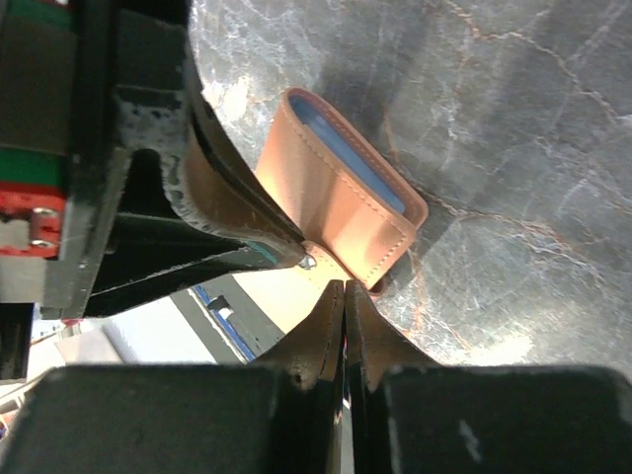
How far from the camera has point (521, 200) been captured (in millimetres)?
127

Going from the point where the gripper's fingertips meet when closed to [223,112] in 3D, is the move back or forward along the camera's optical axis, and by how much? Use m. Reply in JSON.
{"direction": "forward", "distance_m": 0.079}

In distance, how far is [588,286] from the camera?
12.0 centimetres

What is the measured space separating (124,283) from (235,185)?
0.134ft

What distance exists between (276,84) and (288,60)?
0.046 feet

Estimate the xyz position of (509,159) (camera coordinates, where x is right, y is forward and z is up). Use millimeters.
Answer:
(59, 125, 24)

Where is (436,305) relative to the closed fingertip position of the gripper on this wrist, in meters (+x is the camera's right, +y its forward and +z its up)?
(0.038, 0.018, -0.010)

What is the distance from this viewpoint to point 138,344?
1.679ft

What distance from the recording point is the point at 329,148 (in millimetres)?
155

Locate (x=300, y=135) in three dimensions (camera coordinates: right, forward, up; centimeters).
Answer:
(-0.5, 15.8, 3.7)

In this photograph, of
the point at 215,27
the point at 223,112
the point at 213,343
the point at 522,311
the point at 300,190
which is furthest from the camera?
the point at 213,343

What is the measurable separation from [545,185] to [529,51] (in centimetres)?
3.7

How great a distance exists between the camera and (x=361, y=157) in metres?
0.157

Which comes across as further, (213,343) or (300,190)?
(213,343)

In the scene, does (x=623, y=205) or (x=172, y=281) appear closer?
(x=623, y=205)

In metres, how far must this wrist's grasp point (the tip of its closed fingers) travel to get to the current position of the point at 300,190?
0.044

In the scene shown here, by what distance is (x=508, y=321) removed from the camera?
14.5cm

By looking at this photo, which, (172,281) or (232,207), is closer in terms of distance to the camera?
(232,207)

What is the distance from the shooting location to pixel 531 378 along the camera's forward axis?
32 millimetres

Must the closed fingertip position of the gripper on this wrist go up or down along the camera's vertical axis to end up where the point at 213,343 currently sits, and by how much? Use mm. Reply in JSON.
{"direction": "down", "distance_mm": 65}

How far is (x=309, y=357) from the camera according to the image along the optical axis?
0.081 meters

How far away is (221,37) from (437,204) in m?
0.134

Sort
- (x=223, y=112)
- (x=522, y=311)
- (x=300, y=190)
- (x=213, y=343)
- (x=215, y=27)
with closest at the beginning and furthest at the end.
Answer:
(x=522, y=311) < (x=300, y=190) < (x=215, y=27) < (x=223, y=112) < (x=213, y=343)

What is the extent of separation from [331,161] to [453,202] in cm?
4.5

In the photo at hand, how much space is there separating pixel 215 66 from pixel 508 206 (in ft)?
0.526

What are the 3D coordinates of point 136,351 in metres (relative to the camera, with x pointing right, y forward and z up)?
(-0.214, 0.529, -0.137)

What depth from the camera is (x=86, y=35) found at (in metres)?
0.057
